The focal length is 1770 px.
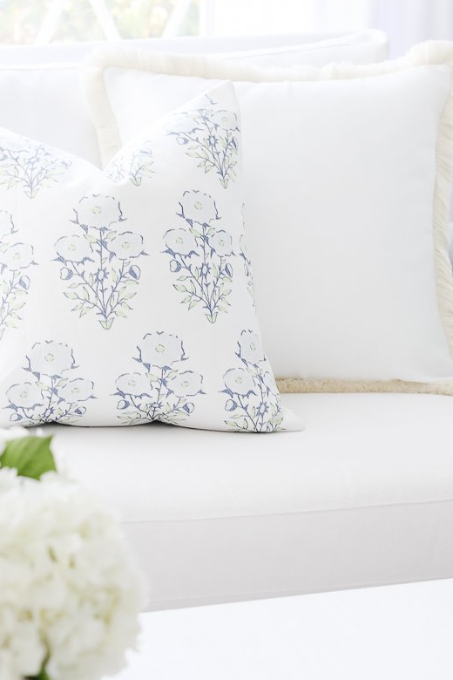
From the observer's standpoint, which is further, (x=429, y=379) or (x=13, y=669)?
(x=429, y=379)

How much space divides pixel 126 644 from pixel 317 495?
0.93m

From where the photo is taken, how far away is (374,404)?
2227 mm

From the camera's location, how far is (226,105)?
2.19 metres

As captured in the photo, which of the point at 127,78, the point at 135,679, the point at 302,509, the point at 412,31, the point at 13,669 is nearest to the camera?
the point at 13,669

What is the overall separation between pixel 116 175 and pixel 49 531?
44.2 inches

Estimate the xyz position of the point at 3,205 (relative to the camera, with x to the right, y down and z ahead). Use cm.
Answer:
(-26, -16, 206)

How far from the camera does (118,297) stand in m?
2.03

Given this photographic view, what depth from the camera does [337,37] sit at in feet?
8.62

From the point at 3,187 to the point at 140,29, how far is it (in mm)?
1244

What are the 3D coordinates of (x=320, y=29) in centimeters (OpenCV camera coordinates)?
(17, -55, 316)

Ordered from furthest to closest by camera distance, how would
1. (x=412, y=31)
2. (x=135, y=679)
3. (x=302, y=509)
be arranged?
(x=412, y=31), (x=302, y=509), (x=135, y=679)

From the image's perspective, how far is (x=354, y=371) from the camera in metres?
2.28

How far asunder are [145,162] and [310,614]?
71 cm

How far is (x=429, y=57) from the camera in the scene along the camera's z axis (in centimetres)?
241

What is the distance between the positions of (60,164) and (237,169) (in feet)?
0.71

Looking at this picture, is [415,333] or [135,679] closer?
[135,679]

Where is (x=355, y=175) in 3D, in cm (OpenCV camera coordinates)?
(17, -21, 228)

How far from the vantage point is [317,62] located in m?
2.51

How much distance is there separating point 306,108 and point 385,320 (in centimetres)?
29

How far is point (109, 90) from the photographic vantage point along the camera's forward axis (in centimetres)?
236

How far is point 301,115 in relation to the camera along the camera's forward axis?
2.30 metres

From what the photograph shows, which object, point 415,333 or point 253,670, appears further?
point 415,333
